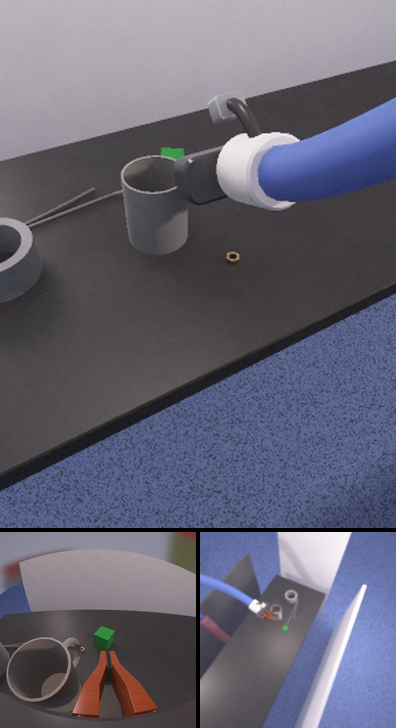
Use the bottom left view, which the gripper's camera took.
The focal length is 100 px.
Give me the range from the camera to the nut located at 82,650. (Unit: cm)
~22.4 cm.
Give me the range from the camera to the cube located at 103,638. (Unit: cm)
~21.4 cm.
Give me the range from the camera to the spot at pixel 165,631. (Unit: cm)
~28.5 cm.
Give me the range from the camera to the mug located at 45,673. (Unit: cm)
~16.1 cm.
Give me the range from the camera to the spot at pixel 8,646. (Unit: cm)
~21.7 cm.
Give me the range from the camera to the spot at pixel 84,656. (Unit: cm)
~21.8 cm.
